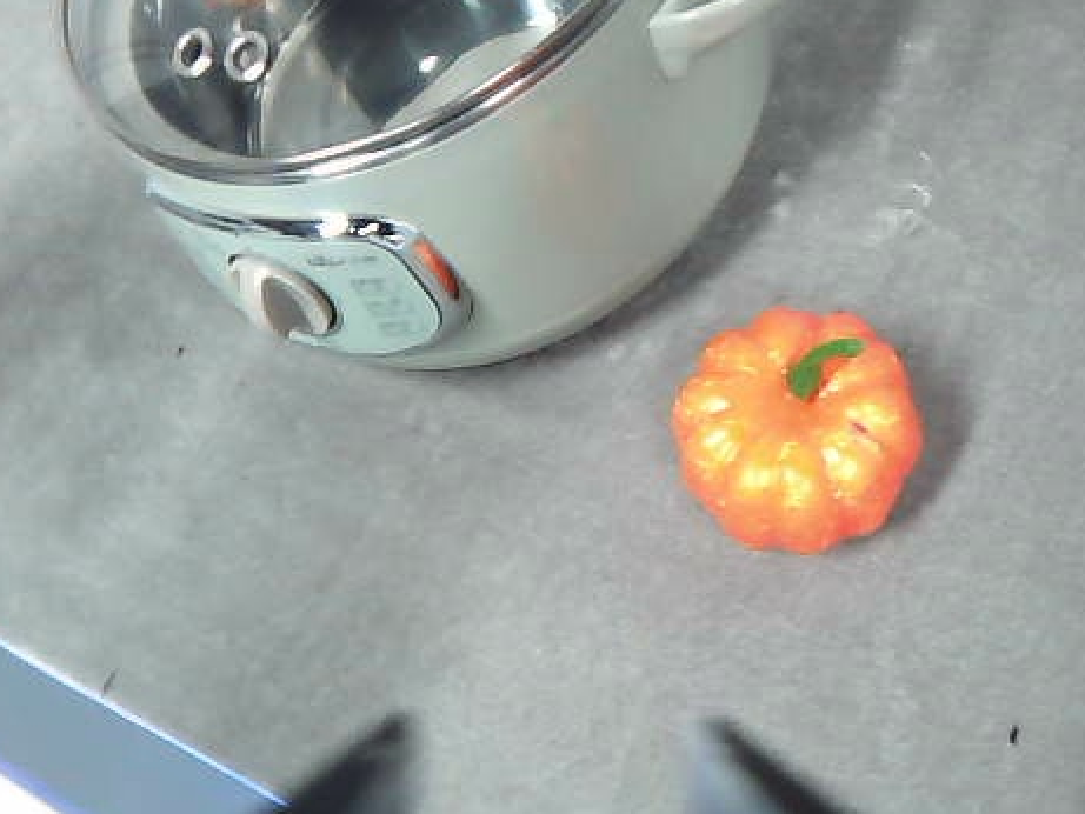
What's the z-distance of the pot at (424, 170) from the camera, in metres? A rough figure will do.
0.32 metres.
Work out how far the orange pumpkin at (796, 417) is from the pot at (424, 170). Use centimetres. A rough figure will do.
14 centimetres.
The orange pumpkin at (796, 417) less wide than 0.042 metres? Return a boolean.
False
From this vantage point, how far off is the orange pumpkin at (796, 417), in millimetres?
339 millimetres.
